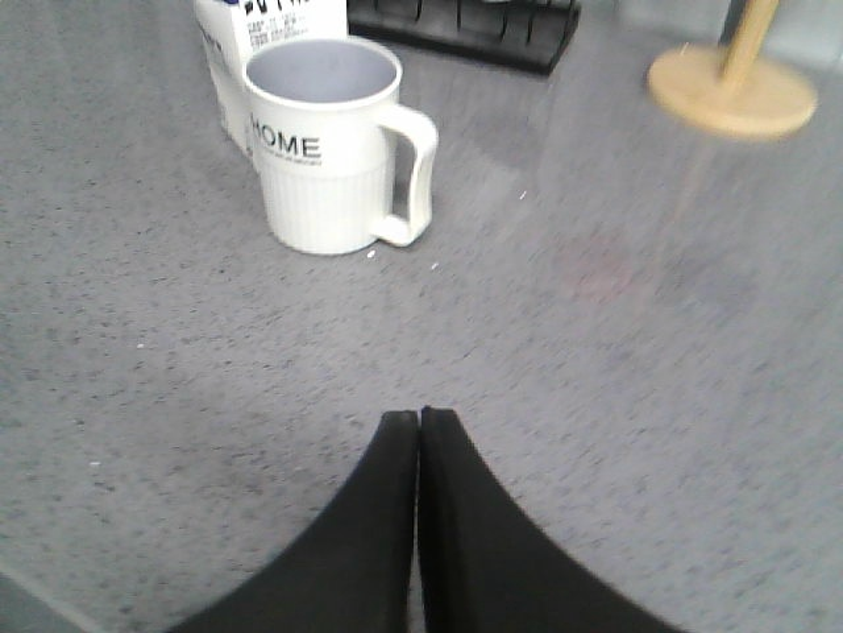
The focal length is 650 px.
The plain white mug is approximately 99 mm in width.
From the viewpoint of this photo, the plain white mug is 314 mm away.
